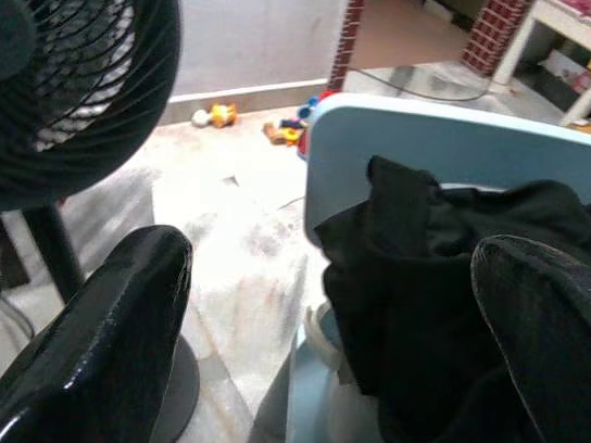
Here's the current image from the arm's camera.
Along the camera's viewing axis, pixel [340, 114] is 16in out.
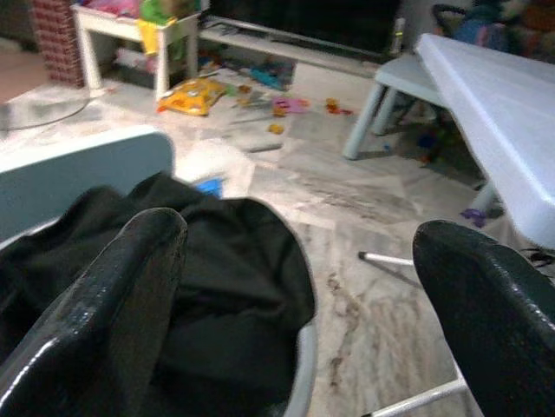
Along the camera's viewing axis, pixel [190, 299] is 10in out.
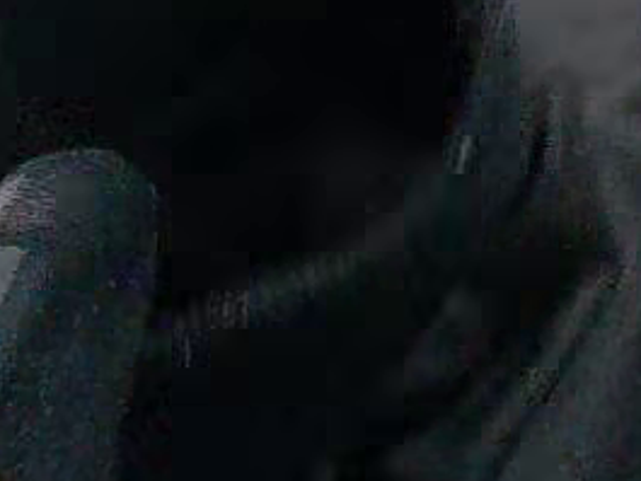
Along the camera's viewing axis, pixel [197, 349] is 4in out.
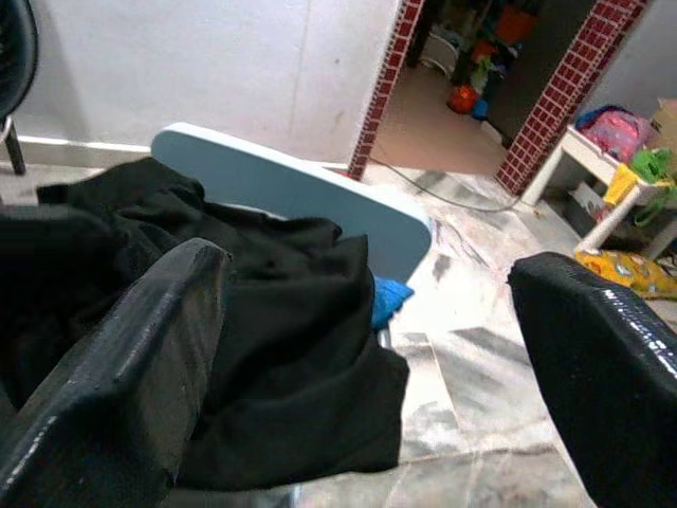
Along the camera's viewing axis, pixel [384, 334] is 16in out.
